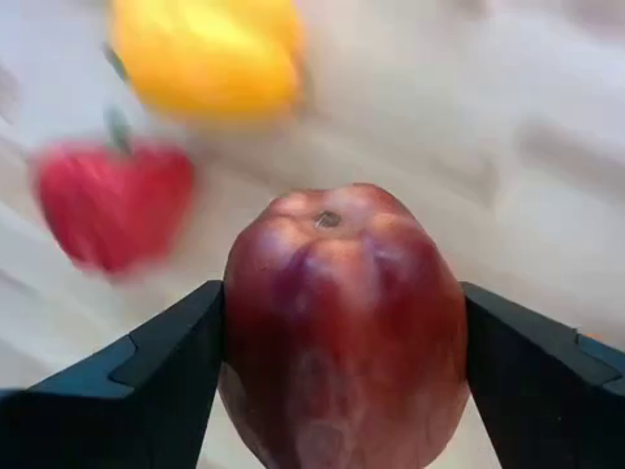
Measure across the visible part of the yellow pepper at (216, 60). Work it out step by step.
Actual span ≈ 7.2 cm
Opposite edges: (120, 60), (296, 60)
Apparent span = 296 - 120 = 176 px
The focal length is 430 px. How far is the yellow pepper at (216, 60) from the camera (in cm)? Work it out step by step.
Distance from the camera = focal length · actual span / apparent span = 430 · 7.2 / 176 = 17.6 cm
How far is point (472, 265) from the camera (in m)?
0.220
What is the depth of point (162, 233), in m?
0.221
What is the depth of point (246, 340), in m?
0.088
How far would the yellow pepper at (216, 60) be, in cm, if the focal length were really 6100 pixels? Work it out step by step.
Distance from the camera = focal length · actual span / apparent span = 6100 · 7.2 / 176 = 249.5 cm
